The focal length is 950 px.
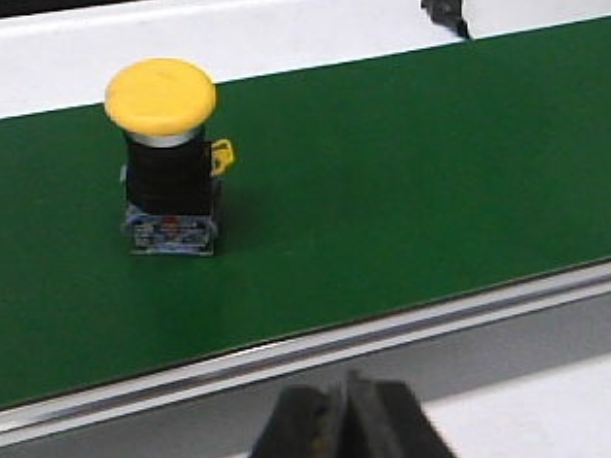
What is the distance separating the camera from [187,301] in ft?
1.18

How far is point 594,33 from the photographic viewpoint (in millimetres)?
478

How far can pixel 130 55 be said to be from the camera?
569 millimetres

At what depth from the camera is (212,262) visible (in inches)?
14.63

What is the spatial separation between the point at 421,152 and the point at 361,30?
0.659 ft

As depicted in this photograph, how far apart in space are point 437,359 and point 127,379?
15.2 centimetres

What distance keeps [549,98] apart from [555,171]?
0.166 feet

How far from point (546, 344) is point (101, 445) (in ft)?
0.66

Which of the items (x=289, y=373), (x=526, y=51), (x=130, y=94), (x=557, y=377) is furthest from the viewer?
(x=526, y=51)

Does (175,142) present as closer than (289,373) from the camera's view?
Yes

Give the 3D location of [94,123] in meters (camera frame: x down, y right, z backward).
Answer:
(-0.047, -0.093, -0.424)

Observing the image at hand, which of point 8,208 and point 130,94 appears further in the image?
point 8,208

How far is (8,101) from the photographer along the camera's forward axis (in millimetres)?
536

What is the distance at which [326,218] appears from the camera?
389mm

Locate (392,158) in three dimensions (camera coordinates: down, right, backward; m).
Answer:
(-0.031, 0.038, -0.415)

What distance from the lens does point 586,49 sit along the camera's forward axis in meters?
0.47

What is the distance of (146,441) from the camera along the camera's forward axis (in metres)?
0.40
